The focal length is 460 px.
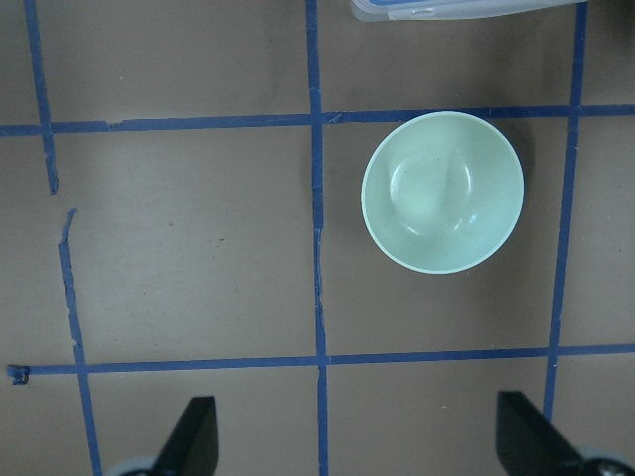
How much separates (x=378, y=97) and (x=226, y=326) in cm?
26.7

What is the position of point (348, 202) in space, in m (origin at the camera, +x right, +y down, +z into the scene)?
(0.028, -0.034, 0.441)

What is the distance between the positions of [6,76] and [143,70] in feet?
0.405

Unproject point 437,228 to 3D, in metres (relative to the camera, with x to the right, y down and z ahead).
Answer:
(0.111, -0.009, 0.437)

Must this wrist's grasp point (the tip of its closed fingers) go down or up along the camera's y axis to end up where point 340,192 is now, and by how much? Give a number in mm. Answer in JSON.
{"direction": "up", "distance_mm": 101}

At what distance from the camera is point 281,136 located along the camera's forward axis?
426 mm

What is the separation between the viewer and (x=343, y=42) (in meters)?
0.409

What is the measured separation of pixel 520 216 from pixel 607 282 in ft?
0.382

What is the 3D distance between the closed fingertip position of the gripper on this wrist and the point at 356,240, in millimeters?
296

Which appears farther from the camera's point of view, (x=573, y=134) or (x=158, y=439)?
(x=158, y=439)

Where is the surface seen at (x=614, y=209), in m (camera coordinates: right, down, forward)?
(0.286, -0.027, 0.446)

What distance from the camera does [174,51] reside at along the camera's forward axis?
40.8 centimetres

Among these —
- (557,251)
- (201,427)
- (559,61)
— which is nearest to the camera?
(201,427)

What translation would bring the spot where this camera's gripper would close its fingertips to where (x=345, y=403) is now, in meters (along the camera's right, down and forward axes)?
(0.016, 0.117, 0.328)

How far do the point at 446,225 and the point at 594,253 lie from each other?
15.6 centimetres

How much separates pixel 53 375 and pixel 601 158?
586mm

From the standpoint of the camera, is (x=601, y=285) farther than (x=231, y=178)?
Yes

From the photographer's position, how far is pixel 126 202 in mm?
437

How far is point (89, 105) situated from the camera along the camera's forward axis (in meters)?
0.417

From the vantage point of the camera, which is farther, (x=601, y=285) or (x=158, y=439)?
(x=158, y=439)

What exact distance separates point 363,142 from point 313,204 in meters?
0.075

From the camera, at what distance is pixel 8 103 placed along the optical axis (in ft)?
1.363

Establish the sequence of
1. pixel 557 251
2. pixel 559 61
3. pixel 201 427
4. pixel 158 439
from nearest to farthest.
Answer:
pixel 201 427
pixel 559 61
pixel 557 251
pixel 158 439

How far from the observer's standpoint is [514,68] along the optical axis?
1.365 ft

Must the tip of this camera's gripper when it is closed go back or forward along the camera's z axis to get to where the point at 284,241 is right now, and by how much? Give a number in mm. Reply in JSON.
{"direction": "forward", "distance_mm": 288}

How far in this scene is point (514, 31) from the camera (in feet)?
1.341

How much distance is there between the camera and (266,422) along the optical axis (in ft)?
1.615
